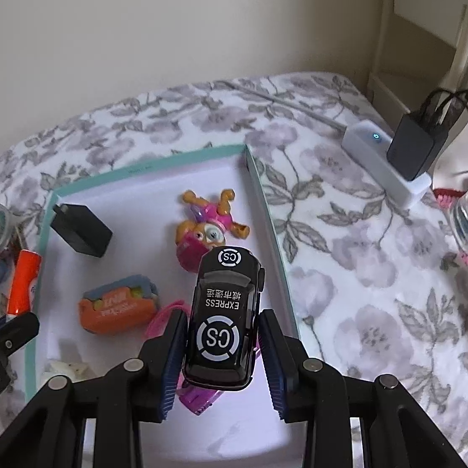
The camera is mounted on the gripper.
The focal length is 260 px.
will need to grip the black toy car, how wide is it approximately 2.8 cm
